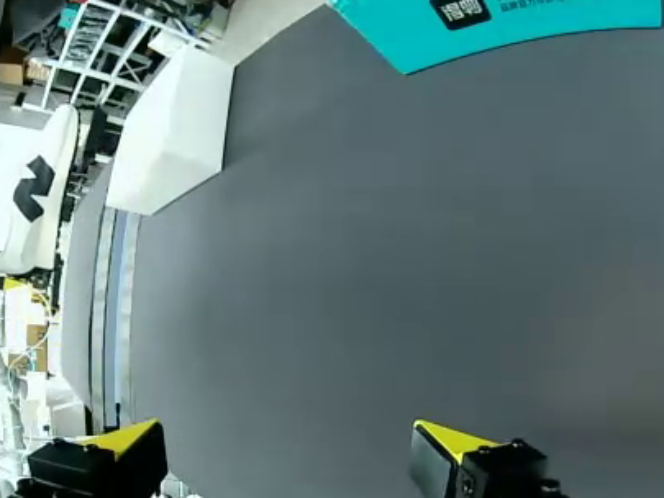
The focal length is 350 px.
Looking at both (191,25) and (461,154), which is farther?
(191,25)

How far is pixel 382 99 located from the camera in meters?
0.445

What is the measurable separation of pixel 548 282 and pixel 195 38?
3.697 m

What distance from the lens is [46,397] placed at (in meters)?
2.920

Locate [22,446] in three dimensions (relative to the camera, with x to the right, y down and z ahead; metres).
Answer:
(-1.632, 0.988, 1.027)

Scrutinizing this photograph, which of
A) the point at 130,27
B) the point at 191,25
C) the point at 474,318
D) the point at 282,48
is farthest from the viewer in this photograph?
the point at 130,27

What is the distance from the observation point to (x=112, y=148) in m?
3.290

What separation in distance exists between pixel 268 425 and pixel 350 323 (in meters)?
0.214

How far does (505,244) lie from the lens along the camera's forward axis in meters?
0.314

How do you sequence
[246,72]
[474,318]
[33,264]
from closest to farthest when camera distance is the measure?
[474,318], [33,264], [246,72]

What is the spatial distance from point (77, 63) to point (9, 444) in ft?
12.661

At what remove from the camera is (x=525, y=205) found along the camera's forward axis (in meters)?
0.307

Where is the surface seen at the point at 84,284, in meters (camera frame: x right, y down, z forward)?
(-1.288, 0.142, 1.461)

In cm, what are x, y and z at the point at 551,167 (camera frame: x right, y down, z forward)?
(22.4, -9.0, 29.3)

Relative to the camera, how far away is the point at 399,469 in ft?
1.063

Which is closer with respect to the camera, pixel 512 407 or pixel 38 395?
pixel 512 407

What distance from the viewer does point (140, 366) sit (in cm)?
80.2

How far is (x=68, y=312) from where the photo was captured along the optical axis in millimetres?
1771

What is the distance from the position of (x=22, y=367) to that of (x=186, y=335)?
13.805 feet

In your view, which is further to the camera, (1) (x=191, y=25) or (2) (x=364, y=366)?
(1) (x=191, y=25)

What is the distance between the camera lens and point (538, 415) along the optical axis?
0.253m

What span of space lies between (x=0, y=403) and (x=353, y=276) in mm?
1942

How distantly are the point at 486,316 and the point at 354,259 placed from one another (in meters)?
0.176
